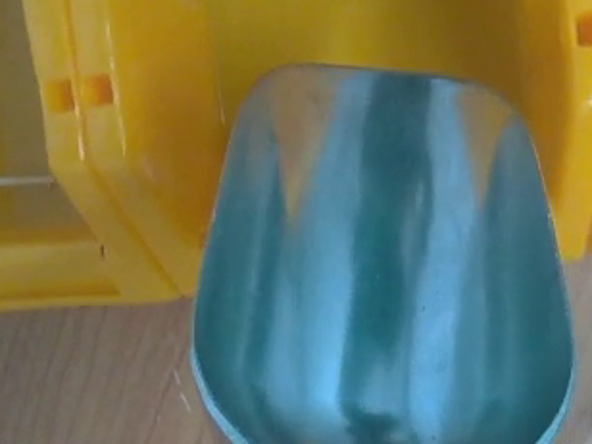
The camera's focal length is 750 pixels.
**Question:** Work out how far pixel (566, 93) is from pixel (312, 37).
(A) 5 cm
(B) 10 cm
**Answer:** B

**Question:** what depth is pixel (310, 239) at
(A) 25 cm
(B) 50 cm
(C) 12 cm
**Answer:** C

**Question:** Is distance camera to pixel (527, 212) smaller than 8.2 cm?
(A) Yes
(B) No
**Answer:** B

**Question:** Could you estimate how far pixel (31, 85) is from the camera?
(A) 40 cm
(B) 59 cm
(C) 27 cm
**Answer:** C

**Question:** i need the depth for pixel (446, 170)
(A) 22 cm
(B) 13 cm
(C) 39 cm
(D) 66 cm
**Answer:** B

